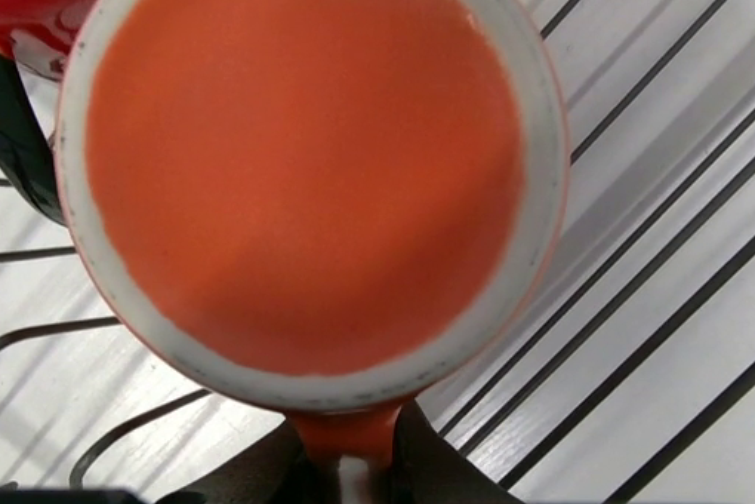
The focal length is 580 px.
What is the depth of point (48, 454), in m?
0.220
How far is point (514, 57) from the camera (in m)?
0.071
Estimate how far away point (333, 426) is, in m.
0.092
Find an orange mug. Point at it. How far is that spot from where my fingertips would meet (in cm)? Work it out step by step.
Where the fingertips would meet: pixel (364, 393), depth ≈ 14.9 cm
Orange mug: pixel (305, 165), depth ≈ 7.1 cm
Ahead = object depth − fingertip depth = 7.1 − 14.9 = -7.8 cm
Right of the fingertips ≈ -0.4 cm
Down from the fingertips ≈ -3.7 cm
Straight-line distance = √(ahead² + right² + down²) = √((-7.8)² + (-0.4)² + (-3.7)²) = 8.6 cm
